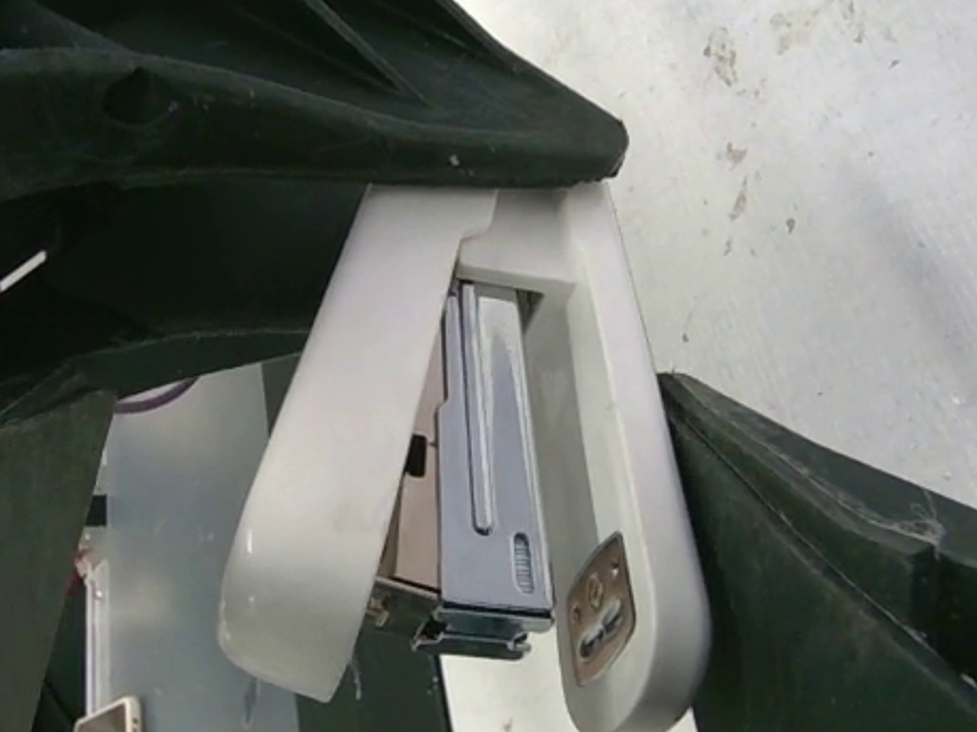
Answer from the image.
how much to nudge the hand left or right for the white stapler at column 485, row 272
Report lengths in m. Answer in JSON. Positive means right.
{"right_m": 0.019}

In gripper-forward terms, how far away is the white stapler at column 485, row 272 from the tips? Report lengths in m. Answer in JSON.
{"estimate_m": 0.008}

